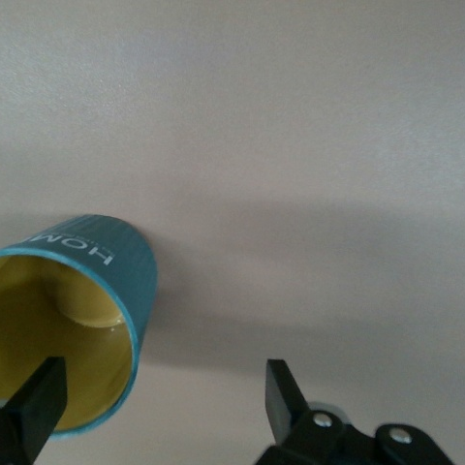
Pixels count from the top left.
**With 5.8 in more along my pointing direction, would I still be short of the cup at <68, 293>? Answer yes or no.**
no

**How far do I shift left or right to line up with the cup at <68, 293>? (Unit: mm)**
Around 67 mm left.

